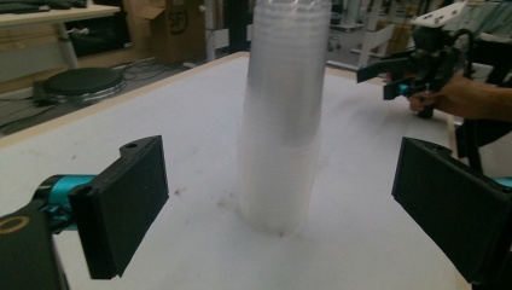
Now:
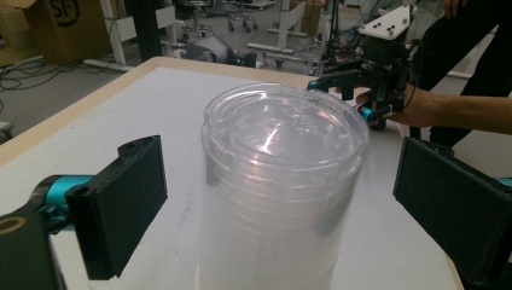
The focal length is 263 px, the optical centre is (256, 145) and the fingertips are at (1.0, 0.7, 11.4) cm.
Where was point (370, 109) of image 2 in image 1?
[407, 85]
